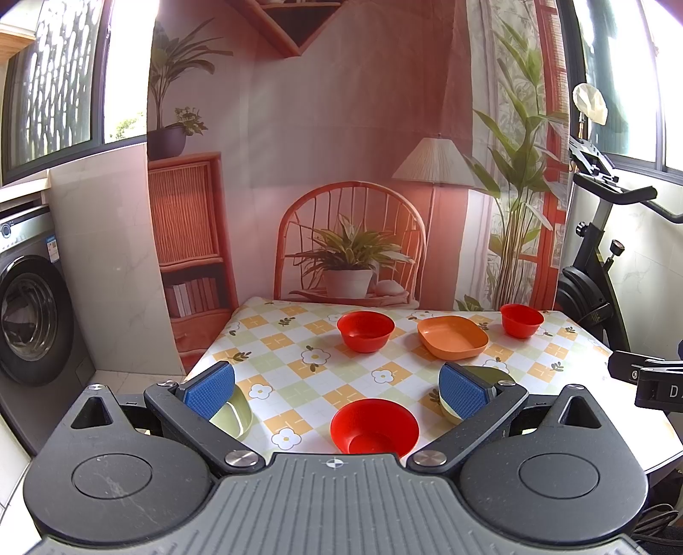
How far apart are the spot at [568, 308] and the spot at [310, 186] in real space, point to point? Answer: 989 mm
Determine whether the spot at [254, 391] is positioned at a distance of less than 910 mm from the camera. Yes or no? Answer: yes
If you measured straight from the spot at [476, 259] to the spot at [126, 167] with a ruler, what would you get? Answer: 1270 mm
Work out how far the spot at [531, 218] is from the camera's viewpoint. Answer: 840 mm
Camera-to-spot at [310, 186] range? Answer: 775 mm
